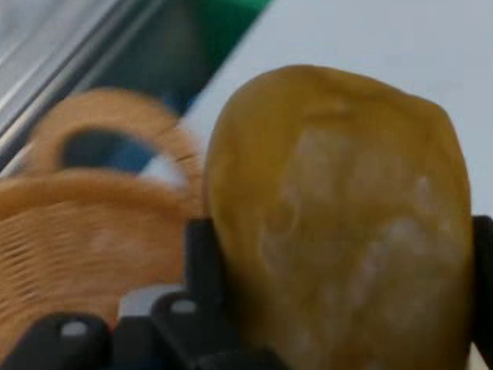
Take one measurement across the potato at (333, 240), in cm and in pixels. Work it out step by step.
True size ≈ 4.2 cm
Endpoints: (219, 240), (471, 240)
Apparent size = 471 - 219 = 252 px
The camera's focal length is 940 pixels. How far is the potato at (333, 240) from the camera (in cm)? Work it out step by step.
Depth = focal length * true size / apparent size = 940 * 4.2 / 252 = 15.7 cm
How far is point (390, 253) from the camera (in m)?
0.154
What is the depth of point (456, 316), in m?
0.156
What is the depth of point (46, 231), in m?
0.563
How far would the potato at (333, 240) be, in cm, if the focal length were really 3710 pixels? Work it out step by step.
Depth = focal length * true size / apparent size = 3710 * 4.2 / 252 = 61.8 cm
